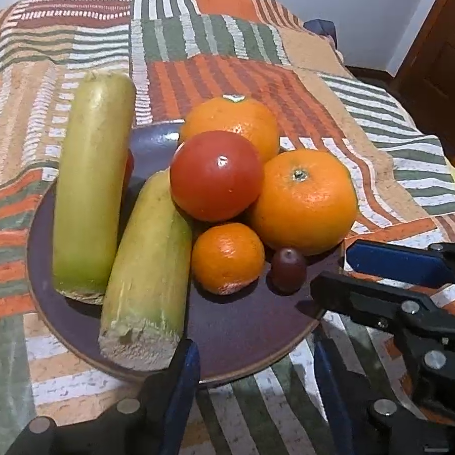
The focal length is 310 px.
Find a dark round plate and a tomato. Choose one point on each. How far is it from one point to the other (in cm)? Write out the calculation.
Dark round plate: at (242, 333), depth ≈ 15.1 cm
Tomato: at (216, 169), depth ≈ 13.5 cm
Gap in the image plane ≈ 7.7 cm
Depth gap = 15.1 - 13.5 = 1.6 cm
Total distance = √(gap in the image plane² + depth gap²) = √(7.7² + 1.6²) = 7.9 cm
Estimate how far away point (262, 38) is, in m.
0.36
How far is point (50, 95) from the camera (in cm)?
21.2
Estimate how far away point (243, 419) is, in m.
0.13
